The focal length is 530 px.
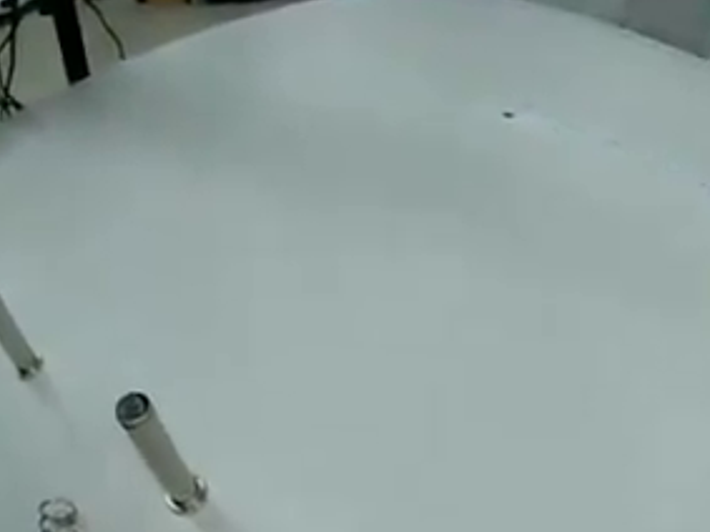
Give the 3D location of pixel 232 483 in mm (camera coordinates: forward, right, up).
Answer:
(184, -47, -79)

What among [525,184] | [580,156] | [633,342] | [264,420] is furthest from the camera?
[580,156]

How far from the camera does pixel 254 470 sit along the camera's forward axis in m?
0.189

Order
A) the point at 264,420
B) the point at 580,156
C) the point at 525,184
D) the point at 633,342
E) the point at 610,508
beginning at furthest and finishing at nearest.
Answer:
1. the point at 580,156
2. the point at 525,184
3. the point at 633,342
4. the point at 264,420
5. the point at 610,508

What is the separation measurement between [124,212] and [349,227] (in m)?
0.154

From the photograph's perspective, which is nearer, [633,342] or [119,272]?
[633,342]

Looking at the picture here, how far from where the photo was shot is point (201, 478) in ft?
0.610

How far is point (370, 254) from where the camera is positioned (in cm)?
28.8

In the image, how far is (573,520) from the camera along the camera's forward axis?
0.167m

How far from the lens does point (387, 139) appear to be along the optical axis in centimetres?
39.9

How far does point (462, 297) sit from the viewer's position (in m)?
0.261

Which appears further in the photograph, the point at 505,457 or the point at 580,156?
the point at 580,156

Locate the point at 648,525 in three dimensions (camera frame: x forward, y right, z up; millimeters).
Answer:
(162, 111, -95)

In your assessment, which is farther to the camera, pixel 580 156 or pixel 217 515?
pixel 580 156

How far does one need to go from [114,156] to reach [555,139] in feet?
1.173

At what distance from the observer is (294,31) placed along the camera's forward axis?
26.70 inches

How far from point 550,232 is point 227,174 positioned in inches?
8.53

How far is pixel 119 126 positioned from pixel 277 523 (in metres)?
0.408

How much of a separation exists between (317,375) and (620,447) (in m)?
0.133

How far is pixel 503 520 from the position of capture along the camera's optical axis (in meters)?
0.170

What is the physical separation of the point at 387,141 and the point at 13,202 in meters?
0.299

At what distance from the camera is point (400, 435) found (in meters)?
0.200

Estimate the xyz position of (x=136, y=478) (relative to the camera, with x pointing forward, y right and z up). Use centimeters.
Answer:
(18.6, -8.8, -7.9)
